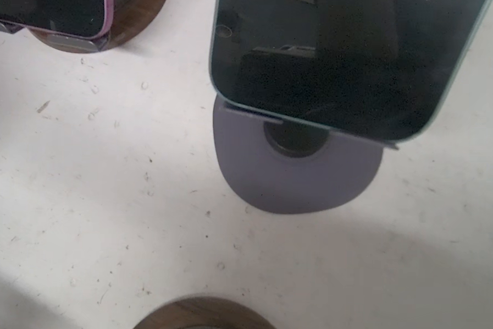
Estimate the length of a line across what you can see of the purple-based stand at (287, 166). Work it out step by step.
Physical size ≈ 7.6 cm
Edge pixels: (215, 145), (364, 189)
Size in the image = √((364 - 215)² + (189 - 145)²) = 155 px
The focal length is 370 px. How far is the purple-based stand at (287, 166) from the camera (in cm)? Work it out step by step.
Distance from the camera = focal length · physical size / size in the image = 370 · 7.6 / 155 = 18.1 cm
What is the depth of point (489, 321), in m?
0.164
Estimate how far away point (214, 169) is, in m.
0.188
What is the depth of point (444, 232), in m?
0.173
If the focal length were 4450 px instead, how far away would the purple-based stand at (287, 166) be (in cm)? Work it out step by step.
Distance from the camera = focal length · physical size / size in the image = 4450 · 7.6 / 155 = 218.2 cm
